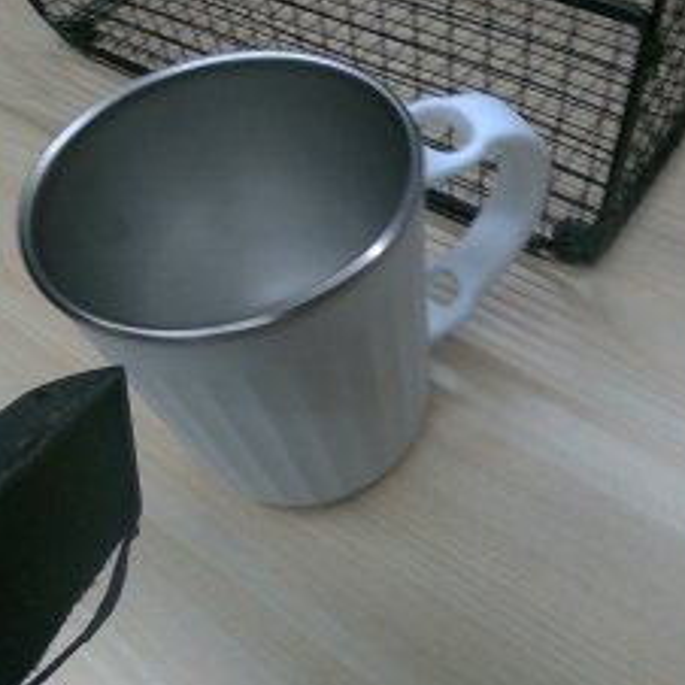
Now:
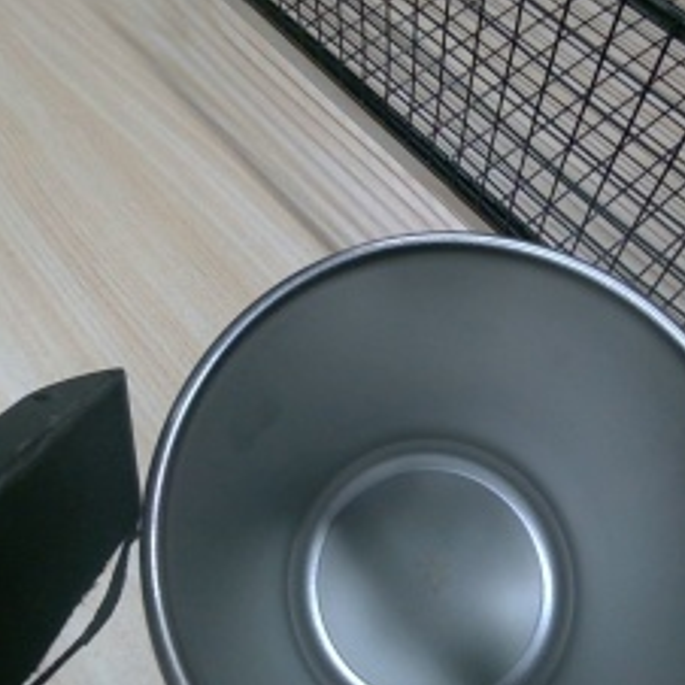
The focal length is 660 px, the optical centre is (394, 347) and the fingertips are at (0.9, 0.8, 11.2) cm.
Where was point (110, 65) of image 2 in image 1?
out of view
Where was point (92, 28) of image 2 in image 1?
out of view
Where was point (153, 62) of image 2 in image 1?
[27, 118]
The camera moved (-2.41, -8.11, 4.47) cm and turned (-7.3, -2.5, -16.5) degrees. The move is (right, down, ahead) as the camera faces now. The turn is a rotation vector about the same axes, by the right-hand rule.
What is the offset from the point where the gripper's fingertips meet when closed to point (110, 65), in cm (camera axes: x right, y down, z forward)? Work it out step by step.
Match in image 1: out of view, so can't triangulate
Estimated depth ~ 26.5 cm
Right of the camera = (x - centre x) * depth / focal length = (110 - 394) * 26.5 / 660 = -11.4 cm
Down from the camera = (y - centre y) * depth / focal length = (65 - 347) * 26.5 / 660 = -11.3 cm
Offset = (right, down, depth) - fingertips = (-11.4, -11.3, 26.5) - (0.9, 0.8, 11.2) = (-12.3, -12.1, 15.3) cm
If I closed now, would that point be between the fingertips? no
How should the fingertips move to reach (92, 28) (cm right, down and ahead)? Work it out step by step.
Match in image 1: out of view, so can't triangulate
Estimated depth ~ 27.4 cm
Right of the camera ~ -12.7 cm
Down from the camera ~ -13.4 cm
Offset = (right, down, depth) - fingertips = (-12.7, -13.4, 27.4) - (0.9, 0.8, 11.2) = (-13.6, -14.2, 16.2) cm
If I closed now, would that point be between the fingertips? no
